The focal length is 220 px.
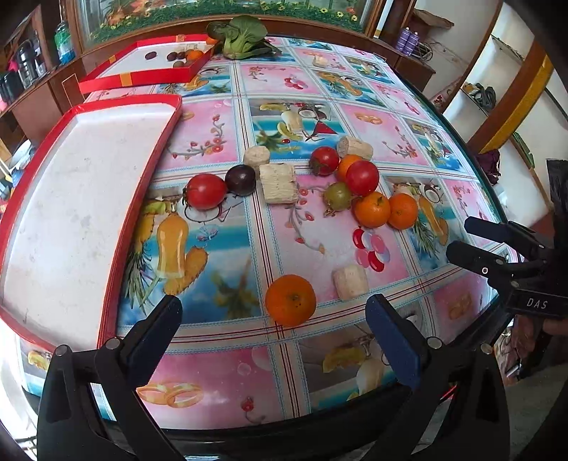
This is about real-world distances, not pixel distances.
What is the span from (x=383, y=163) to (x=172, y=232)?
26.0 centimetres

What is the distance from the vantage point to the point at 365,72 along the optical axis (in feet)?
1.362

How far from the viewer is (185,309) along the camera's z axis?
14.8cm

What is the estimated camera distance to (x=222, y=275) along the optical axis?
0.164m

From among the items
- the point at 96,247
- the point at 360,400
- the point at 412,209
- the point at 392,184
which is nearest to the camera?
the point at 360,400

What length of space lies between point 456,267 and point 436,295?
5.9 cm

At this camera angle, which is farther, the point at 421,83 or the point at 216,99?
the point at 421,83

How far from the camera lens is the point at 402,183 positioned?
0.240 m

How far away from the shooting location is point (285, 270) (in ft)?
0.565

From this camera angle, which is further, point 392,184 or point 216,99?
point 216,99

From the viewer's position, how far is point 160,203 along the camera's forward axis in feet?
0.599

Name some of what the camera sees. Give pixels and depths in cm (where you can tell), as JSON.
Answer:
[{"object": "dark plum", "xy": [240, 179], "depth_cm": 17.8}, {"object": "leafy green vegetable", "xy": [241, 35]}, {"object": "empty red tray", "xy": [89, 195], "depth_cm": 16.7}]

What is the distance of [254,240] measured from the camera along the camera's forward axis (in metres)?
0.180

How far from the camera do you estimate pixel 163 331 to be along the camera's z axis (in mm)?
84

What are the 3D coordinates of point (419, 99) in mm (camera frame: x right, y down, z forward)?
(400, -366, 418)

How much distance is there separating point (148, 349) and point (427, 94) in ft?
6.538

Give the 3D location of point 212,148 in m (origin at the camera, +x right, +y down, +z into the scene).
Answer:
(-0.067, -0.092, 0.220)

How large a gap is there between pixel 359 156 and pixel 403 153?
13.3 centimetres
